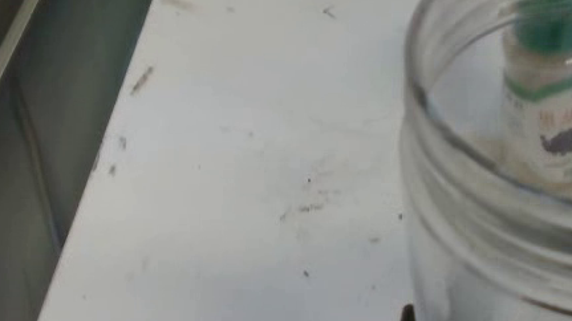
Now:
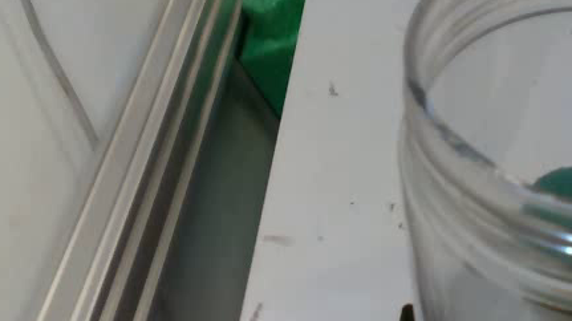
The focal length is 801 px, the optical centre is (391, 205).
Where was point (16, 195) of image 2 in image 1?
out of view
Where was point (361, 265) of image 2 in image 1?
[276, 46]
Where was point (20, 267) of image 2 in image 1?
out of view
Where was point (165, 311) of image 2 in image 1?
[16, 92]
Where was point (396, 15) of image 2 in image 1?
out of view
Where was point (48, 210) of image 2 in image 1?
out of view
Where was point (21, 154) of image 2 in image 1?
out of view
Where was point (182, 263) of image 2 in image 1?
[42, 46]
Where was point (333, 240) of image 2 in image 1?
[245, 16]
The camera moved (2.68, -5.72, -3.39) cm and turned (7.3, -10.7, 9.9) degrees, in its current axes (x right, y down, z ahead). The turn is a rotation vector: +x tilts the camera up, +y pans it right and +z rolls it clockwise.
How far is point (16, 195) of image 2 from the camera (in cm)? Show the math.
Same point in image 1: out of view, so can't triangulate
Depth by eye: about 60.7 cm
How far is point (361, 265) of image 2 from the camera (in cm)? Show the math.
Same point in image 1: (276, 46)
Lens distortion: small
With the camera's turn undone = (276, 46) rotated by (-7.3, 10.7, -9.9) degrees = (410, 160)
Disparity in y = 160 - 265 = -105 px
Pixels from centre = 160 - 205 = -45 px
Depth = (focal length * move down - pixels from centre * move ahead) / disparity = (801 * (-5.72) - (-45) * (-3.39)) / (-105) = (-4581.72 - 152.55) / (-105) = -4734.27 / (-105) = 45.1 cm
